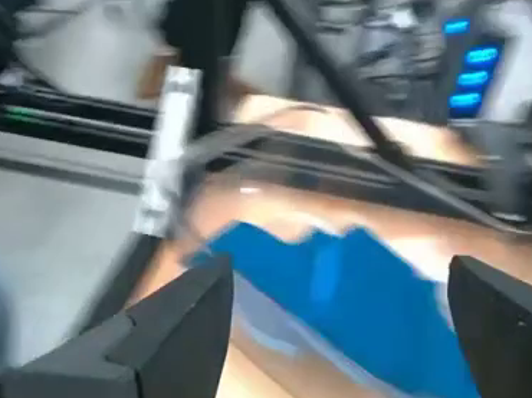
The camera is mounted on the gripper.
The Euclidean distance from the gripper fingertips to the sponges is 24.1cm.
